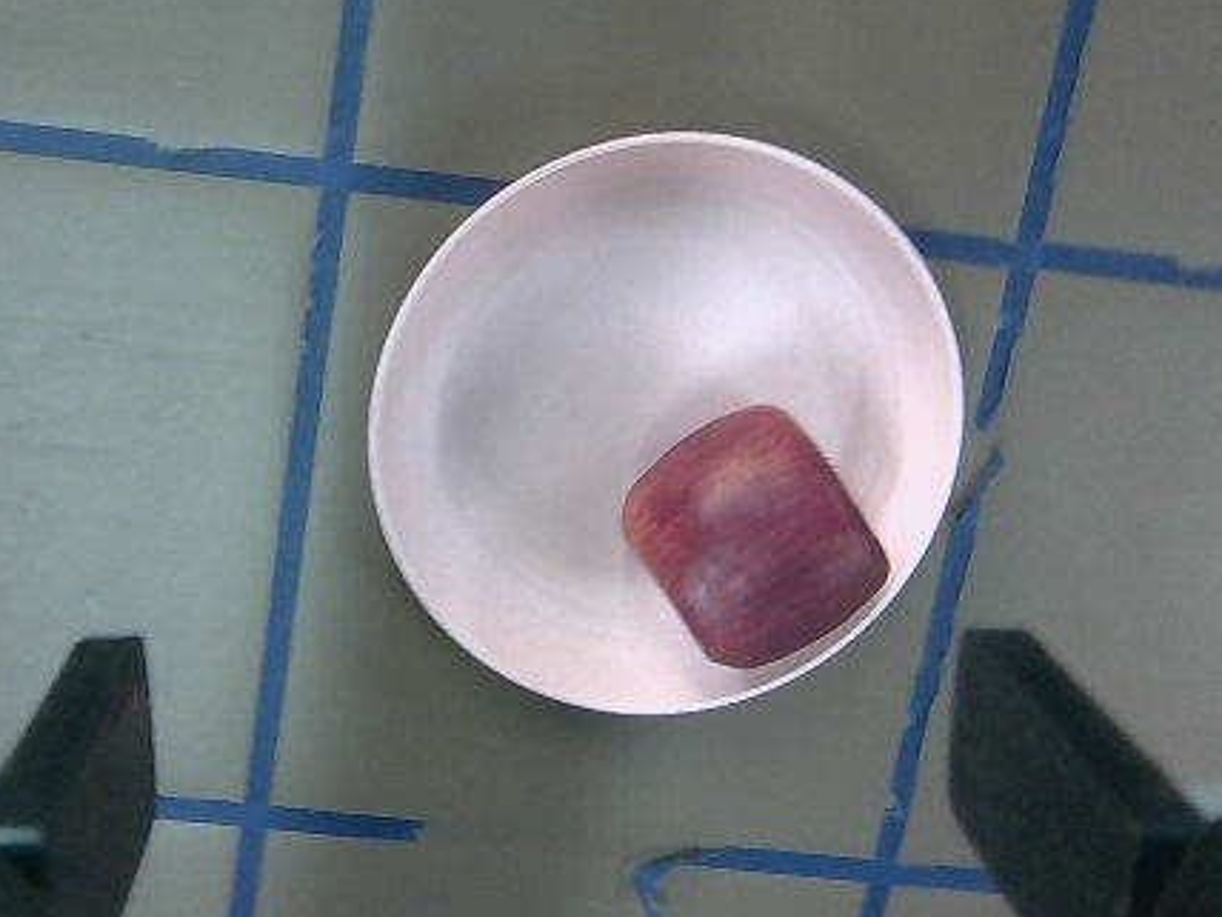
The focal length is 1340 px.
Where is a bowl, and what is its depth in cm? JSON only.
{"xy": [660, 284], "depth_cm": 45.6}
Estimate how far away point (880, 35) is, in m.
0.446
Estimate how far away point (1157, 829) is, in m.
0.107
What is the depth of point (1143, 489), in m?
0.481
